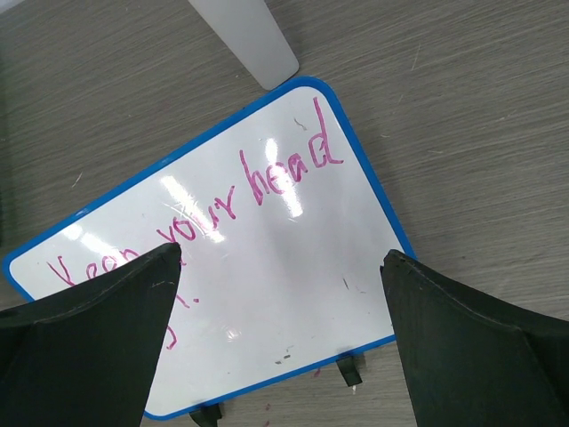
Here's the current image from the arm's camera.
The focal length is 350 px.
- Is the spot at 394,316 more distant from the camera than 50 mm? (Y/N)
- Y
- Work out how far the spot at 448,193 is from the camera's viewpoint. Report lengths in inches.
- 12.0 in
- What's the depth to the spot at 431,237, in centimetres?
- 30.4 cm
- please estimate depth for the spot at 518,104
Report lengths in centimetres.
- 29.5 cm
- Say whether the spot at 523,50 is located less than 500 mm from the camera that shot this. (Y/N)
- Y
